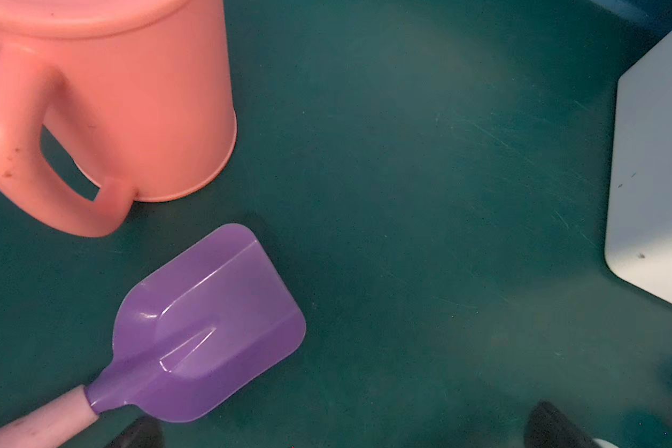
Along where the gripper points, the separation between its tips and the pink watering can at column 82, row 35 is 5.8 cm.
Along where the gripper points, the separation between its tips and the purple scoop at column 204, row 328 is 7.5 cm.
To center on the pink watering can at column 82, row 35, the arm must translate left.
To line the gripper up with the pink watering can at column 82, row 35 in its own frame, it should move 7.5 cm to the left and 8.5 cm up.
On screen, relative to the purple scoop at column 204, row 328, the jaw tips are lower.
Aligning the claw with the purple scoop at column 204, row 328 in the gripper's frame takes 6.4 cm to the left and 3.8 cm down.
